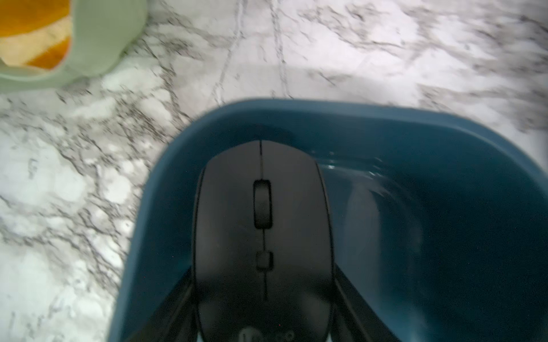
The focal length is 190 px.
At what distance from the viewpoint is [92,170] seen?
0.159m

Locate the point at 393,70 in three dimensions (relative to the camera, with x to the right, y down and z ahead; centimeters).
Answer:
(9.9, -7.2, 15.2)

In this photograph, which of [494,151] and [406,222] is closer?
[494,151]

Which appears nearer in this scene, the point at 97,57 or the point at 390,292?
the point at 390,292

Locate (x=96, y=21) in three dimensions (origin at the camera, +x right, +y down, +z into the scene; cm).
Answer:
(-11.6, -9.1, 12.9)

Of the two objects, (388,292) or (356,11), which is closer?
(388,292)

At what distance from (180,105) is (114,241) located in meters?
0.111

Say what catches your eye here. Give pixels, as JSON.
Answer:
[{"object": "black mouse", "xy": [260, 207]}, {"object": "dark blue box", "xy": [444, 236]}]

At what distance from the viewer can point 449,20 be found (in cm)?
15.7

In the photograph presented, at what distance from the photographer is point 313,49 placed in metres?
0.162

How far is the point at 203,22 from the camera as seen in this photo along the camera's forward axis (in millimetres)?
175

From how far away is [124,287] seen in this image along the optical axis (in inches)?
2.98

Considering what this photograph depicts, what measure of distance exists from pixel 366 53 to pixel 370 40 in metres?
0.013

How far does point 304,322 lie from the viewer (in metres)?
0.067

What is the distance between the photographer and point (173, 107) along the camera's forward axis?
0.533 feet

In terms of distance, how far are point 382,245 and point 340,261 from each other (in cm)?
3.1

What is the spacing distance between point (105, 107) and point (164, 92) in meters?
0.054

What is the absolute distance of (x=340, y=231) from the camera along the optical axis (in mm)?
134
